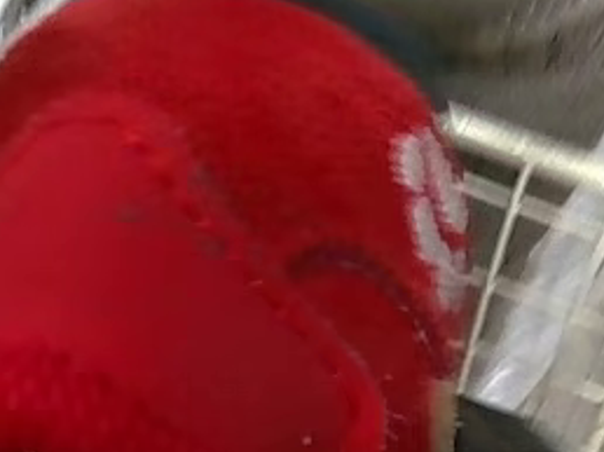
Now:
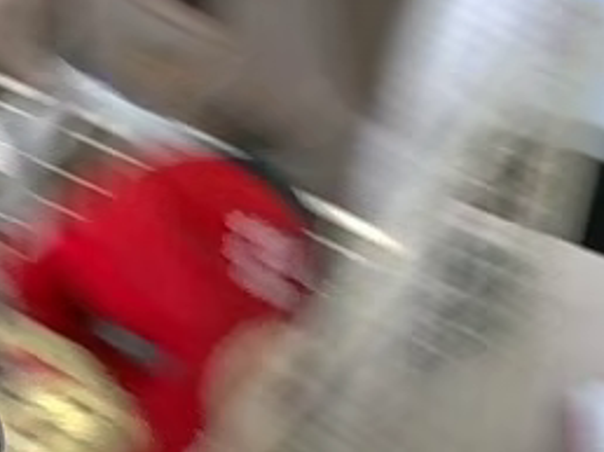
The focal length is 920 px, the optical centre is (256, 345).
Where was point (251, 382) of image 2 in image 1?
out of view
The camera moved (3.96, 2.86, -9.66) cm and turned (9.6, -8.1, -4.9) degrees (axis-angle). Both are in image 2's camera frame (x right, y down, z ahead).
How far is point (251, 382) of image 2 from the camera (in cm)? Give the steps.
Match in image 1: out of view, so can't triangulate
Estimated depth ≈ 18.3 cm
